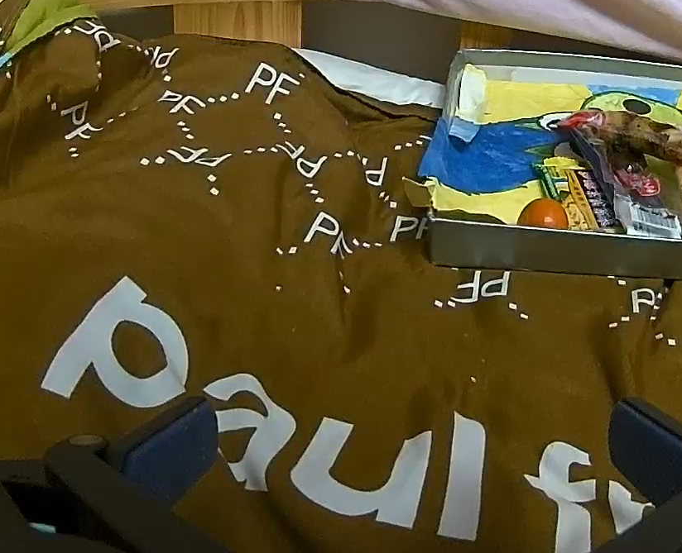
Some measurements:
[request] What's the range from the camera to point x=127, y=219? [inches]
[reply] 11.2 inches
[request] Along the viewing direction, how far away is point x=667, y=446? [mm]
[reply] 107 millimeters
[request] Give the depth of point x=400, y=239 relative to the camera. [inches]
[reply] 15.1 inches
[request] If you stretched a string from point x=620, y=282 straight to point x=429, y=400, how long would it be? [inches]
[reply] 5.7 inches
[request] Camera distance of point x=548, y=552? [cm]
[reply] 19.0 centimeters
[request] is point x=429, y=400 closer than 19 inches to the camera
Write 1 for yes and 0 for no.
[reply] 1
